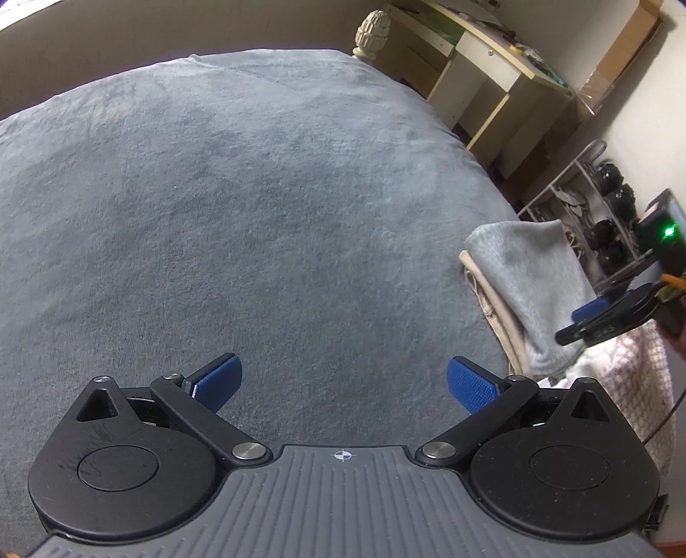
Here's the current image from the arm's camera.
How far are the point at (531,358) and the point at (187,75) from each other? (Unit: mm)
Answer: Around 716 millimeters.
Camera-to-point at (173,65) range? (Unit: mm)
Answer: Around 464 millimeters.
Which is nearer to the camera, would you say: the point at (347,92) or the point at (531,358)?
Answer: The point at (531,358).
From this vantage point, how far off is the point at (288,404)? (Unit: mm)
Answer: Around 285 millimeters.
Depth reading at the point at (344,428)? (Unit: mm)
Answer: Around 291 millimeters.
Along the viewing direction, how far away is the point at (187,75)? (Unit: mm)
Answer: Around 453 millimeters.
